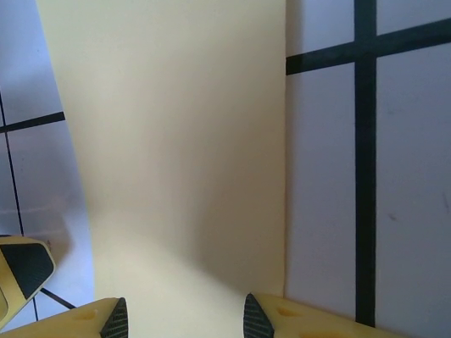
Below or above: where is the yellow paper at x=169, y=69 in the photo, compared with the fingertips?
Above.

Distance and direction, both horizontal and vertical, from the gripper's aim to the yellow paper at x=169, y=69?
0.5 centimeters to the left / 6.0 centimeters up.

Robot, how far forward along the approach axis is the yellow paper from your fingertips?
3.9 centimeters.

